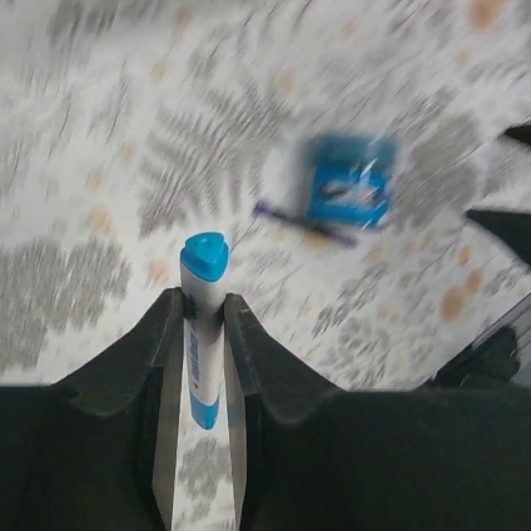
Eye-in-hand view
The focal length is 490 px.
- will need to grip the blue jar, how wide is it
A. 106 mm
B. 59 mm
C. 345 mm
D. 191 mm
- B
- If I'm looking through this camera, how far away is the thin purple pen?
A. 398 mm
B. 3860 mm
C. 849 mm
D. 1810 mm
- A
